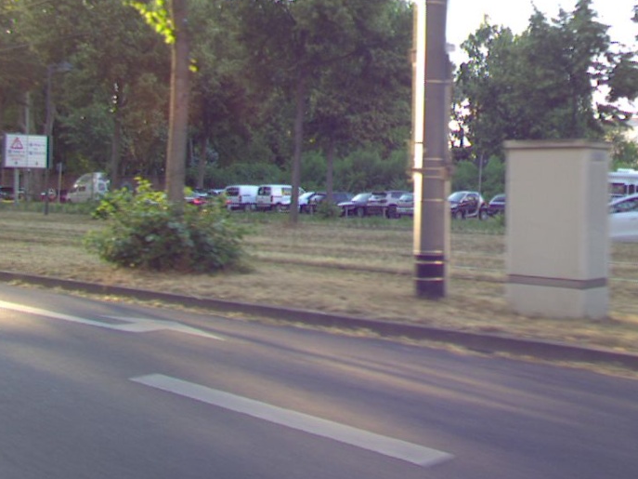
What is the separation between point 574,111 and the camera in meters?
21.0

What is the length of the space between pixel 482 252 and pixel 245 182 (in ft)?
184

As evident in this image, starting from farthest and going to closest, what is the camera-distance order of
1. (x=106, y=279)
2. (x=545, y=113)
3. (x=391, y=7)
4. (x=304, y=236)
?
1. (x=391, y=7)
2. (x=304, y=236)
3. (x=545, y=113)
4. (x=106, y=279)

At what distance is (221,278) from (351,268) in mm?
3701

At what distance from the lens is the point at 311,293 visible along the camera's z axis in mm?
11134

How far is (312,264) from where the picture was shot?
16747mm

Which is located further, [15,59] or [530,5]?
[15,59]

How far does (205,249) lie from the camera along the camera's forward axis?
13.0 metres

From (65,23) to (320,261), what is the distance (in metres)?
18.6

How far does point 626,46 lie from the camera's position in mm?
20993

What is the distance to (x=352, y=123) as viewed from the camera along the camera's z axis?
145 ft

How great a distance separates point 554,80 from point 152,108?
16770mm

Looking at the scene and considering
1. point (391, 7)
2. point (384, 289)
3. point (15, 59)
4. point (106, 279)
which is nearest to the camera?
point (384, 289)

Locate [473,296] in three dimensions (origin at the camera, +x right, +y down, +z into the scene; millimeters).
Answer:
(1973, 697, 11694)

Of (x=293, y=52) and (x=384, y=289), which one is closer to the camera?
(x=384, y=289)

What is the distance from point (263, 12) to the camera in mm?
28719

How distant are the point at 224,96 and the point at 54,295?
34782 millimetres

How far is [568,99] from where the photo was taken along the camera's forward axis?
21132 millimetres

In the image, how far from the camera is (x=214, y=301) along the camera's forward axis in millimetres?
10572

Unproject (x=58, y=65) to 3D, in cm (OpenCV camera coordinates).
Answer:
(-954, -632, 3574)

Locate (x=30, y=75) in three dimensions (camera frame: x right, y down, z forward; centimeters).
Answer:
(-1241, -703, 4226)

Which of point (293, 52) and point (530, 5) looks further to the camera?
point (293, 52)

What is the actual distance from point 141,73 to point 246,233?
21.6m
